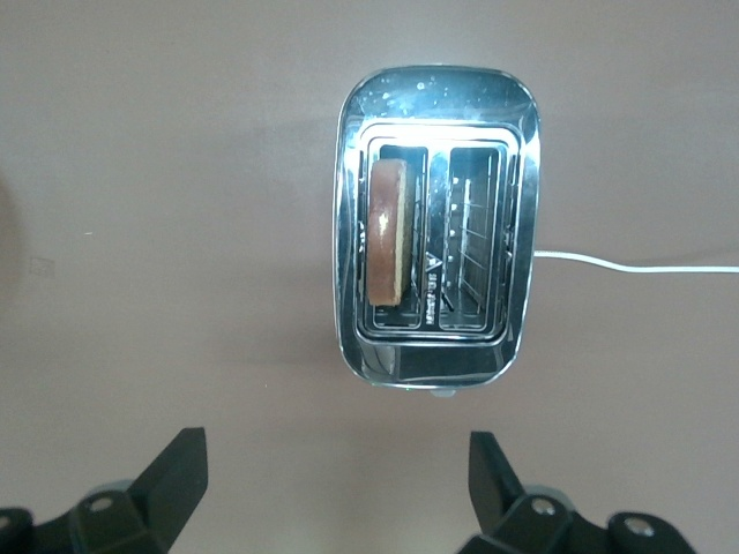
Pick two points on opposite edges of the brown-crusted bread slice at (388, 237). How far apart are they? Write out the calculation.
True span ≈ 10.0 cm
Edge pixels: (386, 305), (392, 159)
Span in pixels = √((392 - 386)² + (305 - 159)²) = 146 px
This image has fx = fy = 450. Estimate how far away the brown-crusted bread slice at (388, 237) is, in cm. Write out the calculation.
Depth = focal length · true span / span in pixels = 450 · 10.0 / 146 = 30.8 cm
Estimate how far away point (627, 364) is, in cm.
54.9
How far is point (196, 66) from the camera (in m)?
0.485
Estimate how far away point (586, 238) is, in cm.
51.8
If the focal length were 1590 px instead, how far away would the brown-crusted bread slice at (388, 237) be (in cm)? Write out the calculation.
Depth = focal length · true span / span in pixels = 1590 · 10.0 / 146 = 108.9 cm
